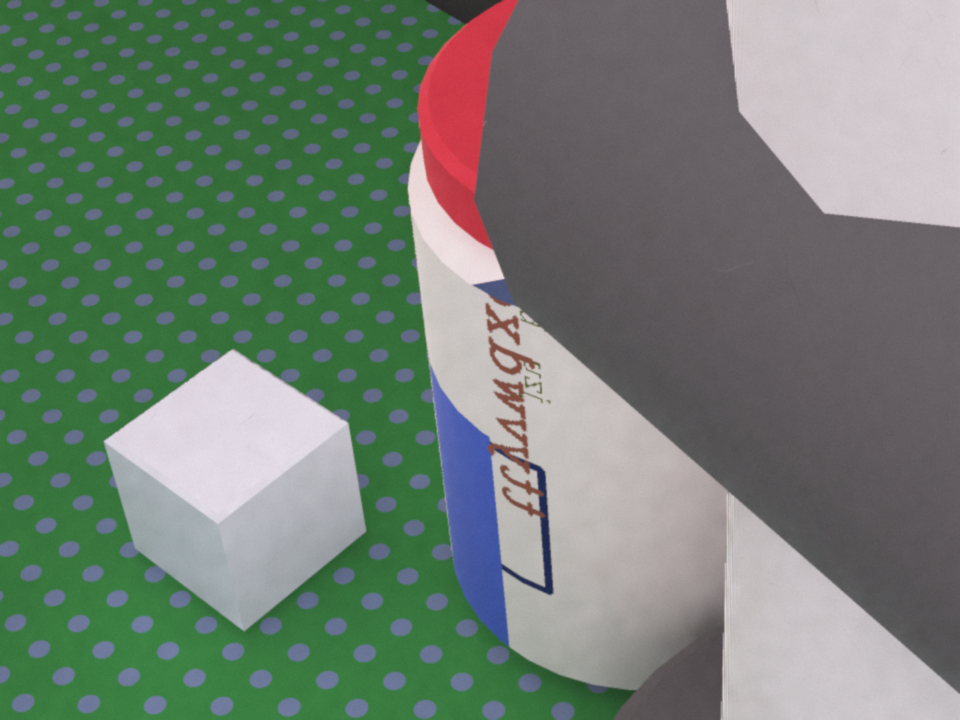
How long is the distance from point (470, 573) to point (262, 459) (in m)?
0.050

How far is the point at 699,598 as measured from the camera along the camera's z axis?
372 millimetres

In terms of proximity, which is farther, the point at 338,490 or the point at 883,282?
the point at 338,490

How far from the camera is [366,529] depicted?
43.7 cm

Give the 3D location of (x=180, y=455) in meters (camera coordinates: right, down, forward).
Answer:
(-0.064, 0.020, 0.406)

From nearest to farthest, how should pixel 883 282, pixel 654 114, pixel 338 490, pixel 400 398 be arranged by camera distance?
pixel 883 282, pixel 654 114, pixel 338 490, pixel 400 398

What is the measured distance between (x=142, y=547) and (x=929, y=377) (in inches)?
10.88

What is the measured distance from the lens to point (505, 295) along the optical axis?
0.329m

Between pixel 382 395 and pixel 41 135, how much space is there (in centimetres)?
15.8

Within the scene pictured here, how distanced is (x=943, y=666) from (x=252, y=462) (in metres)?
0.218

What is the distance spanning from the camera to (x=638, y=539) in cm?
35.9

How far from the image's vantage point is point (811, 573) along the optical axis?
0.790ft

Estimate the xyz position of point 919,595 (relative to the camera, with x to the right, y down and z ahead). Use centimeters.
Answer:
(4.7, 2.5, 20.1)

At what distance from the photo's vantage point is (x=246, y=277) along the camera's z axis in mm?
506

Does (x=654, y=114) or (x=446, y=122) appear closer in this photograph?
(x=654, y=114)

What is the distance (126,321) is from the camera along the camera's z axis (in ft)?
1.630

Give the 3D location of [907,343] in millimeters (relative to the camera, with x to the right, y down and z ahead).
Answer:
(43, -2, 190)

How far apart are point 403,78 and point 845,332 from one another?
386 millimetres

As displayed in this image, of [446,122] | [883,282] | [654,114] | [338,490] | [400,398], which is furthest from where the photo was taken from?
[400,398]

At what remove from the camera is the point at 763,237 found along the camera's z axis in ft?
0.668

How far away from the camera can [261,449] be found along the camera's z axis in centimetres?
40.5

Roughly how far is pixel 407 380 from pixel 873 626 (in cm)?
24.6

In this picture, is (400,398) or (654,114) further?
(400,398)
